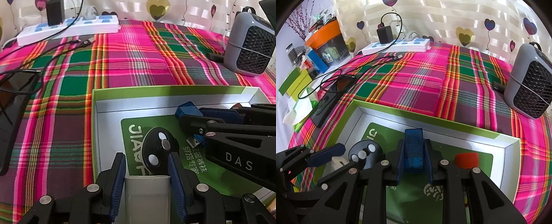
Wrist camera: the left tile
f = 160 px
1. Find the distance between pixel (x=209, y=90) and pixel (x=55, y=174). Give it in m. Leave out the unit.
0.194
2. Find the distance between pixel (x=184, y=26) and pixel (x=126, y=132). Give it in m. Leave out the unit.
0.434
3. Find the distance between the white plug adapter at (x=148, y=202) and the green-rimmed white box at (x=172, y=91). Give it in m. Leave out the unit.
0.118
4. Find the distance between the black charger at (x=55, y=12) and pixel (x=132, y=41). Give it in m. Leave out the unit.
0.200
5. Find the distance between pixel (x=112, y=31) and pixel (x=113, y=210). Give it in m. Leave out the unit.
0.354
